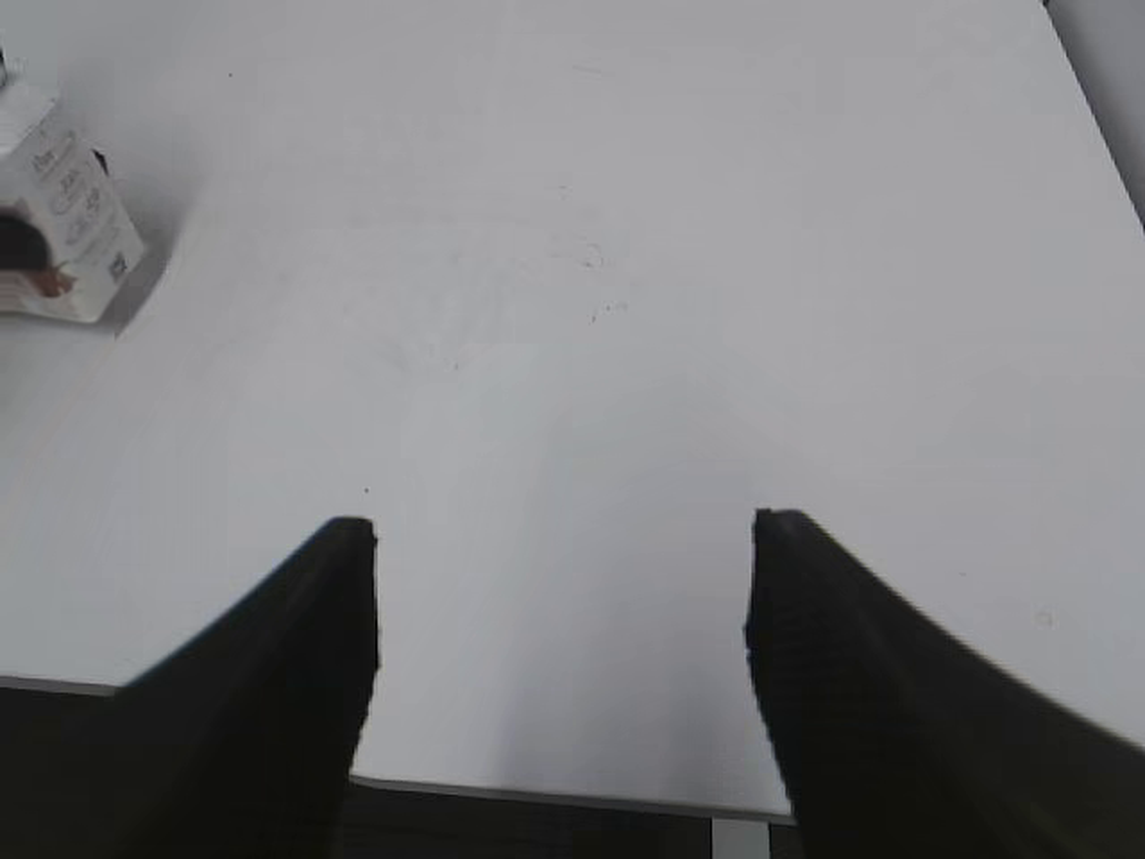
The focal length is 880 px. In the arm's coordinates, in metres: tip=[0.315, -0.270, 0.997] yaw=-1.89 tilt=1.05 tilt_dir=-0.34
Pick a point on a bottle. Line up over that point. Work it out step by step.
Bottle: pixel (58, 215)
Going straight down, the gripper lands at: (529, 851)
Gap right in the picture ≈ -0.204 m
Gap up in the picture ≈ 0.236 m
Picture right, in the arm's axes = (cos(yaw), sin(yaw)) = (cos(-1.89), sin(-1.89)) = (-0.314, -0.949)
Picture up, in the arm's axes = (-sin(yaw), cos(yaw)) = (0.949, -0.314)
Move = gap right × picture right + gap up × picture up = -0.204 × (-0.314, -0.949) + 0.236 × (0.949, -0.314) = (0.288, 0.119) m
Target = tip + move = (0.315, -0.270) + (0.288, 0.119) = (0.603, -0.151) m
Distance to move = √(0.288² + 0.119²) = 0.312 m
Lined up to begin with (within 0.02 m)? 0.312 ≥ 0.02, so no
